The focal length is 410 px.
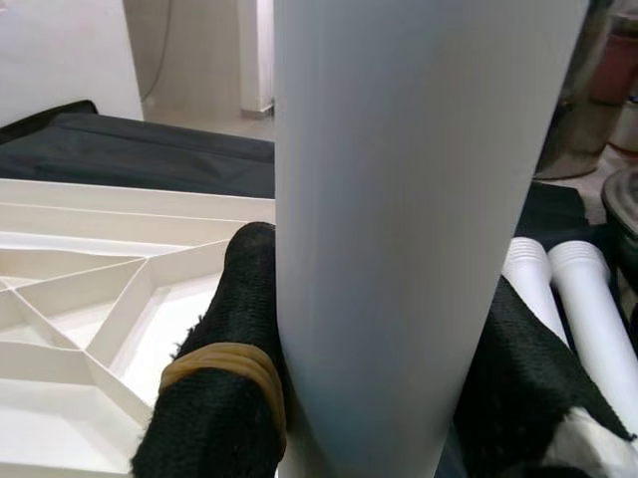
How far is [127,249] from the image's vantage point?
0.37 metres

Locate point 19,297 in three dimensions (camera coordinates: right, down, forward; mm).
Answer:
(-218, 44, 280)

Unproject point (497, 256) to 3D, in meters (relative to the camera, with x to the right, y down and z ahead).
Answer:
(0.026, 0.003, 0.060)

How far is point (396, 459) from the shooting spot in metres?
0.06

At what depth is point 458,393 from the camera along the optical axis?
0.211 ft

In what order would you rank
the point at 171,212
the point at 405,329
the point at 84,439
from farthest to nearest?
the point at 171,212, the point at 84,439, the point at 405,329

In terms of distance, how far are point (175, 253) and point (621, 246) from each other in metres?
0.38

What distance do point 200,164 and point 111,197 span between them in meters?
0.16

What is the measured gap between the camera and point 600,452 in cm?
5.4

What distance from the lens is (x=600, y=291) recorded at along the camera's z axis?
305 mm

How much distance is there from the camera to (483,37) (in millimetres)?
46

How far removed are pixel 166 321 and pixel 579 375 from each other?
294 mm

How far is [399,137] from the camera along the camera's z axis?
5.3cm

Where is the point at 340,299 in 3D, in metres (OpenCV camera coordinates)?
(0.002, 0.009, 0.054)

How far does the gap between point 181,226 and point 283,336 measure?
0.35 m

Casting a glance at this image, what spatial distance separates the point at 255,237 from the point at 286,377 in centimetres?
3.1

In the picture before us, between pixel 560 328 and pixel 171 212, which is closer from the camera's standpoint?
pixel 560 328

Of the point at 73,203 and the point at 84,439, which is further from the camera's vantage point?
the point at 73,203

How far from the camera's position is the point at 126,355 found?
27.1 cm

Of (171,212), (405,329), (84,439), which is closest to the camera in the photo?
(405,329)

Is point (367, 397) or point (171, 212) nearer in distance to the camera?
point (367, 397)

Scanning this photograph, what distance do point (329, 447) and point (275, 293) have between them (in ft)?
0.09

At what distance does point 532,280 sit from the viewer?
0.31 metres
